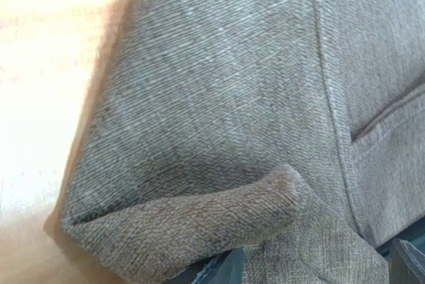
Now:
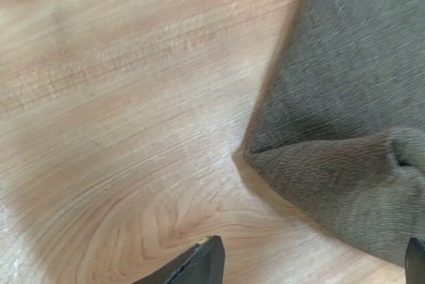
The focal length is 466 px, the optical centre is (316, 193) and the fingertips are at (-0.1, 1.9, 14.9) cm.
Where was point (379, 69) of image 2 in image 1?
[241, 89]
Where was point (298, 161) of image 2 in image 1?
[158, 230]
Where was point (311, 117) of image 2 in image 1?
[155, 159]
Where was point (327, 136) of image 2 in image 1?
[177, 180]
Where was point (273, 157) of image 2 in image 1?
[114, 227]
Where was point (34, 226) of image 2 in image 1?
out of view
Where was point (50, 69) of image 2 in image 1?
out of view
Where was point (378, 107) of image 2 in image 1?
[239, 135]
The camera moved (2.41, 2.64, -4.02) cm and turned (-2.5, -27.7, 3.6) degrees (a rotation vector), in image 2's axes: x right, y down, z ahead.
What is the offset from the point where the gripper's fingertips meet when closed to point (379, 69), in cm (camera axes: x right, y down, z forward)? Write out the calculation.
Same point in image 1: (241, 89)
Lens distortion: small
With the camera's turn undone = (241, 89) rotated by (2.5, 27.7, -3.6) degrees = (465, 60)
Parallax in x = 465 - 379 = 86 px
Pixels from centre = 465 - 316 = 149 px
Depth = (focal length · move right - pixels from centre · move ahead) / parallax = (466 · 2.41 - 149 · (-4.02)) / 86 = (1123.06 - (-598.98)) / 86 = 1722.04 / 86 = 20.0 cm
Right of the camera = (x - centre x) · depth / focal length = (379 - 316) · 20.0 / 466 = 2.7 cm
Down from the camera = (y - centre y) · depth / focal length = (69 - 193) · 20.0 / 466 = -5.3 cm
Offset = (right, down, depth) - fingertips = (2.7, -5.3, 20.0) - (-0.1, 1.9, 14.9) = (2.8, -7.2, 5.1) cm
If I closed now, would that point be between the fingertips? no
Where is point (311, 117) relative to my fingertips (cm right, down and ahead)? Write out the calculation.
Same point in image 1: (155, 159)
Lens distortion: small
With the camera's turn undone = (155, 159) rotated by (2.5, 27.7, -3.6) degrees = (384, 143)
Parallax in x = 384 - 311 = 73 px
Pixels from centre = 384 - 316 = 68 px
Depth = (focal length · move right - pixels from centre · move ahead) / parallax = (466 · 2.41 - 68 · (-4.02)) / 73 = (1123.06 - (-273.36)) / 73 = 1396.42 / 73 = 19.1 cm
Right of the camera = (x - centre x) · depth / focal length = (311 - 316) · 19.1 / 466 = -0.2 cm
Down from the camera = (y - centre y) · depth / focal length = (117 - 193) · 19.1 / 466 = -3.1 cm
Offset = (right, down, depth) - fingertips = (-0.2, -3.1, 19.1) - (-0.1, 1.9, 14.9) = (-0.1, -5.0, 4.2) cm
If I closed now, would that point be between the fingertips? no
